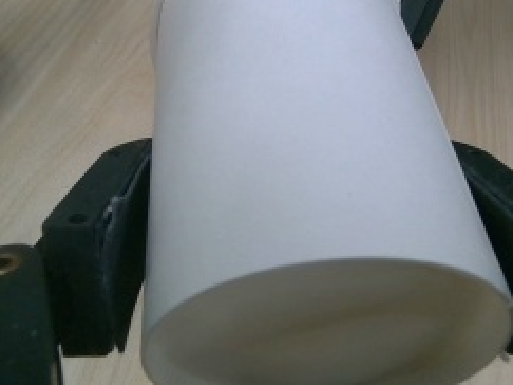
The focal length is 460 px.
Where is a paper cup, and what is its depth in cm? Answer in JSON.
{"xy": [326, 288], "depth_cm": 5.6}
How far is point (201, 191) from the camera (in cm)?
6.4
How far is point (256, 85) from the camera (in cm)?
7.1
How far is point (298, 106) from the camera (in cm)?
6.7
